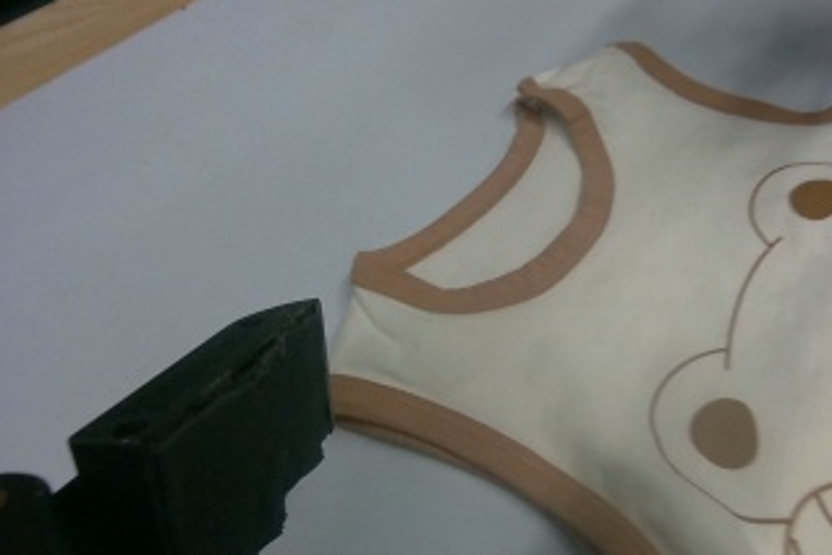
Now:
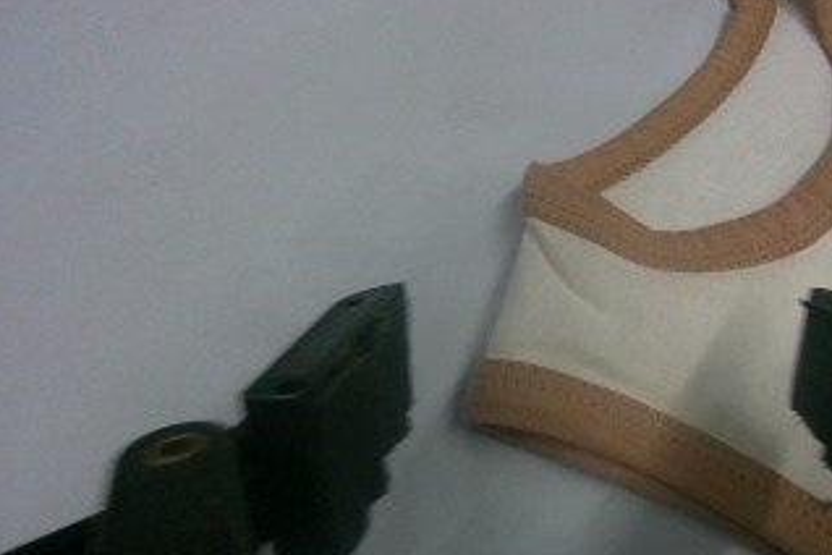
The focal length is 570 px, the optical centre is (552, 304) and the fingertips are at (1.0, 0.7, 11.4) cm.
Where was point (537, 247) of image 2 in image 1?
[358, 304]
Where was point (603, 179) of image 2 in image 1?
[409, 259]
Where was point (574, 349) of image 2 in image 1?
[375, 365]
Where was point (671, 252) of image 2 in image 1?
[449, 302]
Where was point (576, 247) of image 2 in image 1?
[383, 303]
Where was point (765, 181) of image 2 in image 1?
[522, 251]
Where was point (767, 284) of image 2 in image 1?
[511, 318]
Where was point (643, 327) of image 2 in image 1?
[421, 350]
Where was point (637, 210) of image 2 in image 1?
[432, 276]
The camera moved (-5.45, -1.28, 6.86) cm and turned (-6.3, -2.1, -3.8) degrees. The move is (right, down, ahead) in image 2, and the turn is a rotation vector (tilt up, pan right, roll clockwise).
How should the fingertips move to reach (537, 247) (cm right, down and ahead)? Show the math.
Match in image 1: (358, 304)
Lens distortion: small
Without the rotation = (358, 304) rotated by (6.3, 2.1, 3.8) degrees = (382, 229)
Disparity in x = 382 − 537 = -155 px
Pixels from centre = 382 − 552 = -170 px
Depth = (focal length × move right − pixels from centre × move ahead) ÷ disparity = (570 × (-5.45) − (-170) × 6.86) ÷ (-155) = (-3106.5 − (-1166.2)) ÷ (-155) = -1940.3 ÷ (-155) = 12.5 cm
Right of the camera = (x − centre x) × depth ÷ focal length = (537 − 552) × 12.5 ÷ 570 = -0.3 cm
Down from the camera = (y − centre y) × depth ÷ focal length = (247 − 304) × 12.5 ÷ 570 = -1.2 cm
From the fingertips = (right, down, depth) − fingertips = (-0.3, -1.2, 12.5) − (1.0, 0.7, 11.4) = (-1.3, -1.9, 1.1) cm
Would the fingertips close on that exact spot? no
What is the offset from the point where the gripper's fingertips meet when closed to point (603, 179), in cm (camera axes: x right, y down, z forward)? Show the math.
Match in image 1: (409, 259)
Lens distortion: small
Without the rotation = (409, 259) rotated by (6.3, 2.1, 3.8) degrees = (434, 187)
Disparity in x = 434 − 603 = -169 px
Pixels from centre = 434 − 552 = -118 px
Depth = (focal length × move right − pixels from centre × move ahead) ÷ disparity = (570 × (-5.45) − (-118) × 6.86) ÷ (-169) = (-3106.5 − (-809.48)) ÷ (-169) = -2297.02 ÷ (-169) = 13.6 cm
Right of the camera = (x − centre x) × depth ÷ focal length = (603 − 552) × 13.6 ÷ 570 = 1.2 cm
Down from the camera = (y − centre y) × depth ÷ focal length = (179 − 304) × 13.6 ÷ 570 = -3.0 cm
From the fingertips = (right, down, depth) − fingertips = (1.2, -3.0, 13.6) − (1.0, 0.7, 11.4) = (0.2, -3.7, 2.2) cm
Would the fingertips close on that exact spot? no
